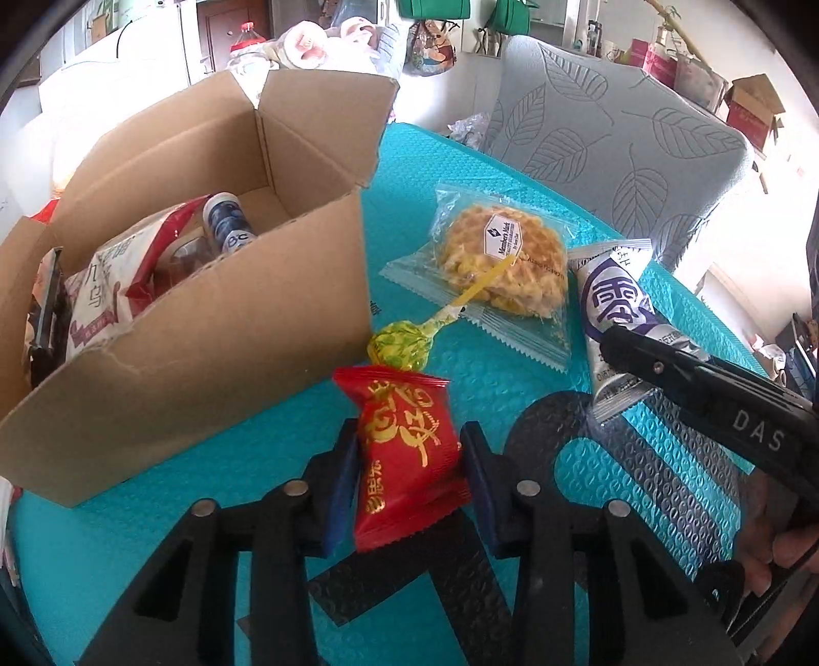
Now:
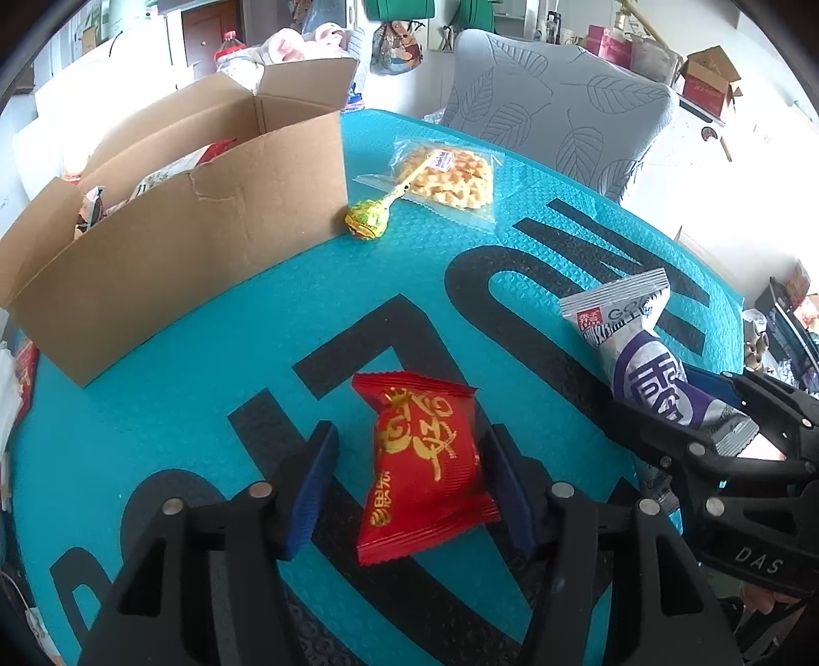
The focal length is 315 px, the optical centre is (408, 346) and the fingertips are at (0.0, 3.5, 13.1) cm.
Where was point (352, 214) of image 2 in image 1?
[381, 348]
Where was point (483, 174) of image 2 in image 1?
[558, 264]
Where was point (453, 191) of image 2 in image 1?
[519, 296]
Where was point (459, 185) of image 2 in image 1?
[529, 287]
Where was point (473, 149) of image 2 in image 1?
[536, 208]
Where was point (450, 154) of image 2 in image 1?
[516, 228]
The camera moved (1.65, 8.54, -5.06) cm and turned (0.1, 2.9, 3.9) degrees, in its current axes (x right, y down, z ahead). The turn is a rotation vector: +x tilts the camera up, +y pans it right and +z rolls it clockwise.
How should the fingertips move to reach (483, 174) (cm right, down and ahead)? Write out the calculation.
Match in image 1: (558, 264)
Lens distortion: too large to triangulate
Depth: about 22.3 cm
Right of the camera: about 6.1 cm
Down from the camera: about -14.0 cm
Offset = (right, down, depth) - fingertips = (6.1, -14.0, 22.3) - (0.0, 3.5, 13.1) = (6.1, -17.5, 9.2) cm
Is that point where the fingertips would close? no
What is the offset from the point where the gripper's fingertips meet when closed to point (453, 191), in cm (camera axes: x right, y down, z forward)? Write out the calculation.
Match in image 1: (519, 296)
Lens distortion: too large to triangulate
Depth: about 21.5 cm
Right of the camera: about 3.4 cm
Down from the camera: about -11.6 cm
Offset = (right, down, depth) - fingertips = (3.4, -11.6, 21.5) - (0.0, 3.5, 13.1) = (3.4, -15.1, 8.4) cm
Is that point where the fingertips would close? no
